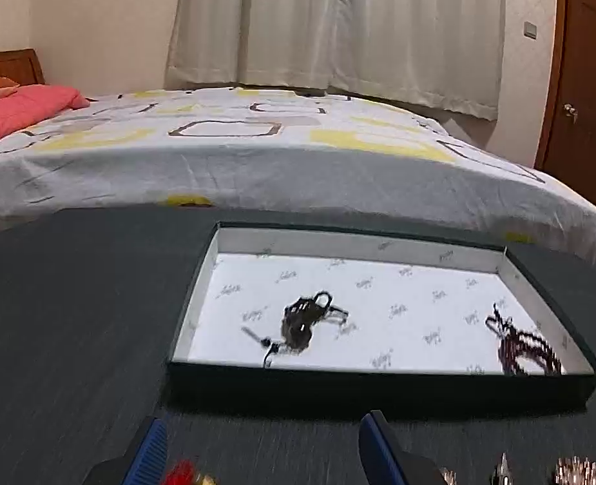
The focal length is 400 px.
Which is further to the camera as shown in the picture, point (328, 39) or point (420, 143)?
point (328, 39)

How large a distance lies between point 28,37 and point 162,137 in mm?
1929

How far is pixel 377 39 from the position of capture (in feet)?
5.744

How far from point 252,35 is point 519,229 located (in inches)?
62.51

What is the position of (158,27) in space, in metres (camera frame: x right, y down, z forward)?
(-0.686, -1.177, 1.782)

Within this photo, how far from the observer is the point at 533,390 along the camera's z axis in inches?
9.19

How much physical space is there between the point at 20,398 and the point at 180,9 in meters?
2.036

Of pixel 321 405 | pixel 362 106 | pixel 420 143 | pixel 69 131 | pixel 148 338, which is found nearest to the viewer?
pixel 321 405

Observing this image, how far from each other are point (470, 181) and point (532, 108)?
1830mm

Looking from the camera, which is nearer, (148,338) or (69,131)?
(148,338)

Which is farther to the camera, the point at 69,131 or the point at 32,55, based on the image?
the point at 32,55

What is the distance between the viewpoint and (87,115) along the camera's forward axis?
1.180 metres

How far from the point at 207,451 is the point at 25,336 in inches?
7.87

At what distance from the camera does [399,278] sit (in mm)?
397

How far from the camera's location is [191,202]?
0.625 meters

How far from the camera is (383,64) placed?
5.903ft

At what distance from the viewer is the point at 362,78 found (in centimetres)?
184.3

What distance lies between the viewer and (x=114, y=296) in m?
0.338

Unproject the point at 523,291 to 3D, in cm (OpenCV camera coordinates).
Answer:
(24.5, 4.1, 37.7)

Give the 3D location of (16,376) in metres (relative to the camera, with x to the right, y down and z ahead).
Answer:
(-0.211, 0.090, 0.228)

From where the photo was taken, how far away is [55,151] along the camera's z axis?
24.74 inches

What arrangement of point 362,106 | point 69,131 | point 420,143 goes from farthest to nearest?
point 362,106 > point 69,131 > point 420,143

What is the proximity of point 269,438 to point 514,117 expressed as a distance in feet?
7.611
